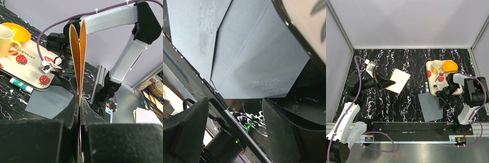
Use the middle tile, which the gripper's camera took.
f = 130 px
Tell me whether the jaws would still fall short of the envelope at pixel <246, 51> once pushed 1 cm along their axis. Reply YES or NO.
YES.
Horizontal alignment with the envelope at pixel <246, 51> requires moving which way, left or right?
Right.
